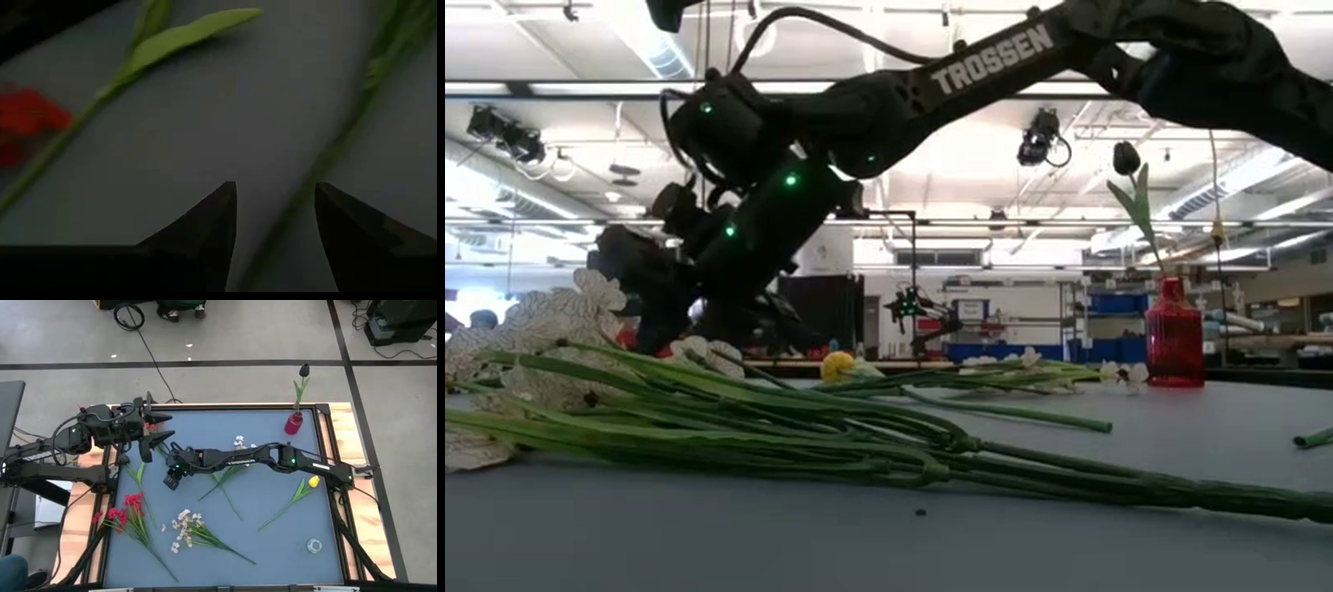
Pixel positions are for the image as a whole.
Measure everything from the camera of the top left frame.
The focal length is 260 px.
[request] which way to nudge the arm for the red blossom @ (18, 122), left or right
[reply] Easy: left.
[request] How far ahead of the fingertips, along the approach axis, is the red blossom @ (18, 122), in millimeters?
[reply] Close to 47 mm.
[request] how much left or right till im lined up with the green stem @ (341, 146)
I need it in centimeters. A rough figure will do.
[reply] 3 cm to the right to line up with the green stem @ (341, 146).
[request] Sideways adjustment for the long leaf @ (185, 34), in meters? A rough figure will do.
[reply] For the long leaf @ (185, 34): 0.05 m to the left.
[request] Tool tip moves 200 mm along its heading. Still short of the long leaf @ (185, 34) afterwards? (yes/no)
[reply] no
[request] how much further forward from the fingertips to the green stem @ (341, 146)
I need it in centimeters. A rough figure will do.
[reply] 2 cm ahead.
